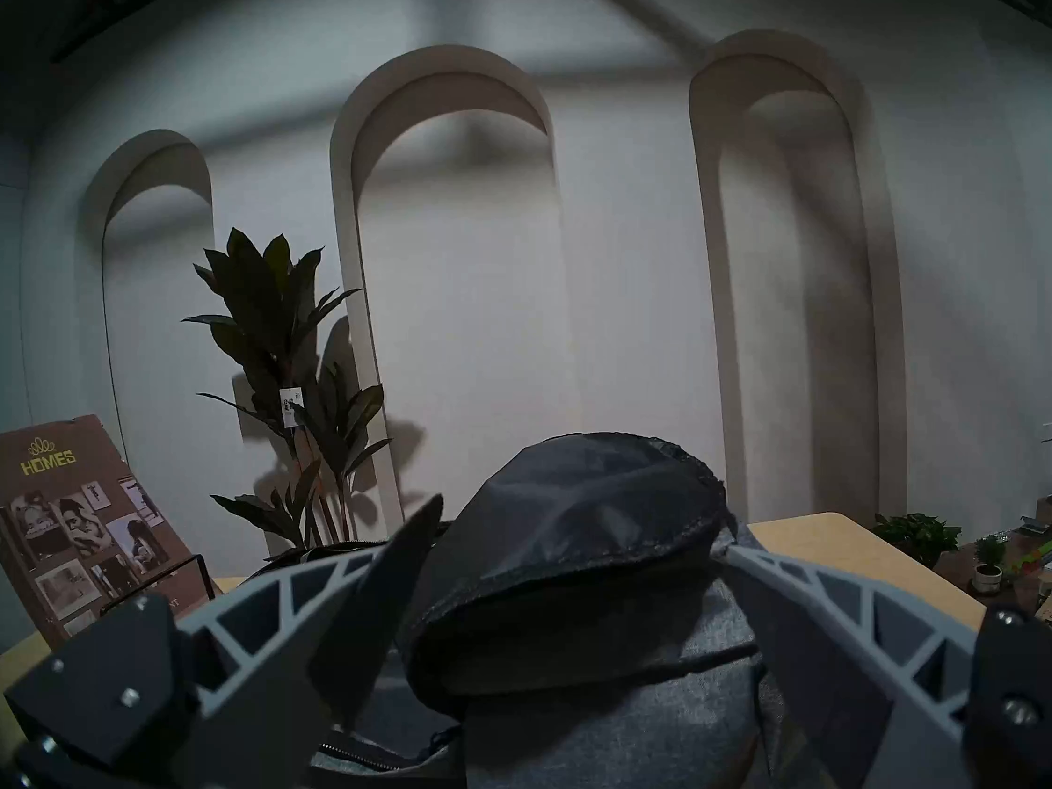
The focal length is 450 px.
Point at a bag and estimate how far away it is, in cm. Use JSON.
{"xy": [578, 710], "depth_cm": 19.9}
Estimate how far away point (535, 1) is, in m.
1.426
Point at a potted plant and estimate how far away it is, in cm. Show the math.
Pixel: (923, 536)
Opposite edges: (876, 518), (949, 550)
Size in pixels = √((949 − 876)² + (550 − 518)²) = 80 px
Actual size ≈ 28.9 cm
Depth = focal length × actual size / size in pixels = 450 × 28.9 / 80 = 162.6 cm
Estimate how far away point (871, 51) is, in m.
1.494
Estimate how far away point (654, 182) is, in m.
1.536
